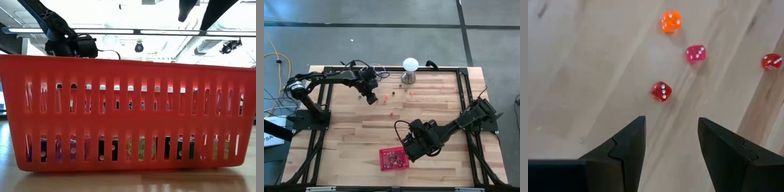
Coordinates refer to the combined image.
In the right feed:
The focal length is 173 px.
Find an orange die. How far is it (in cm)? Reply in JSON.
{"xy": [671, 23], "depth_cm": 15.1}
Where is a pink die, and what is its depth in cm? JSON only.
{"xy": [696, 53], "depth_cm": 15.8}
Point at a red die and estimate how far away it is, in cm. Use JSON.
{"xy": [661, 90], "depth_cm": 15.0}
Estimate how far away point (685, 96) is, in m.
0.17
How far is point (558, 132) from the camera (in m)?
0.14
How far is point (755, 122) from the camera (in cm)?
19.4
